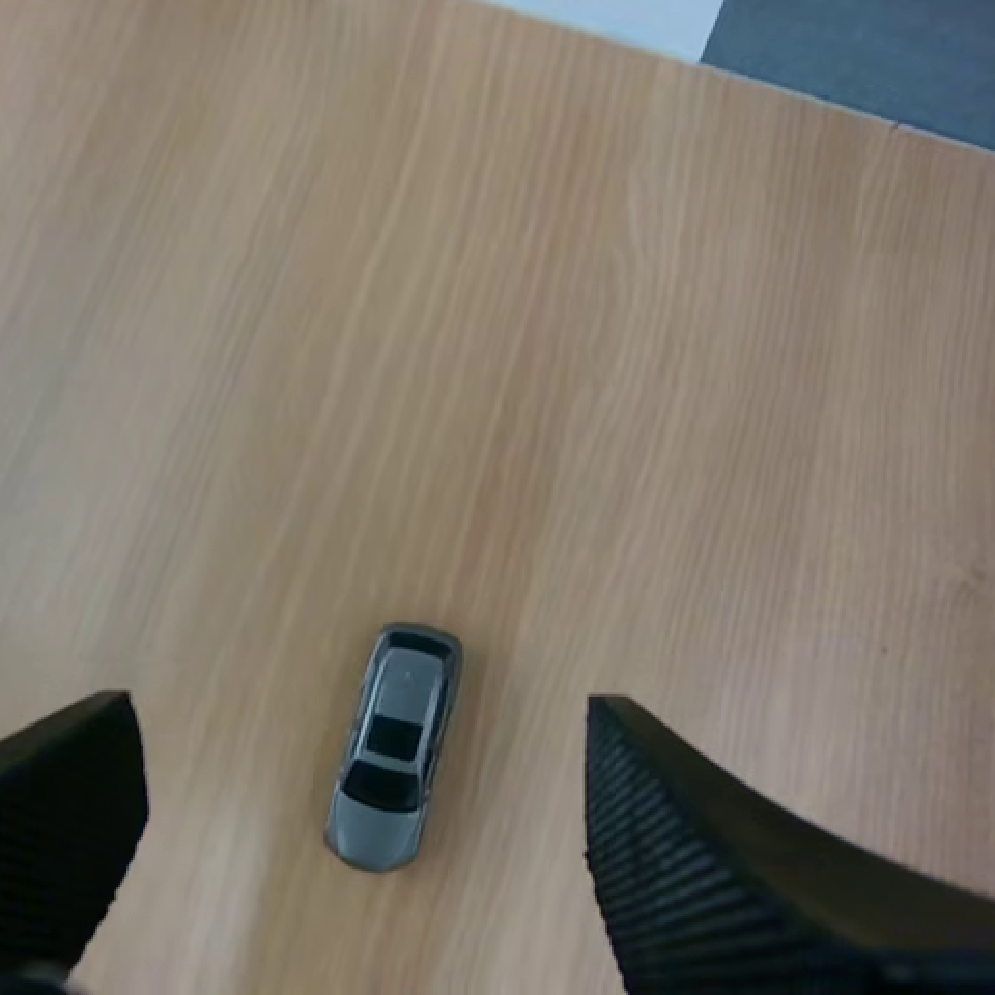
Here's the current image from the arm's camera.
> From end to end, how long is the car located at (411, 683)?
6.8 cm
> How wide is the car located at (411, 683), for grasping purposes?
2.5 cm
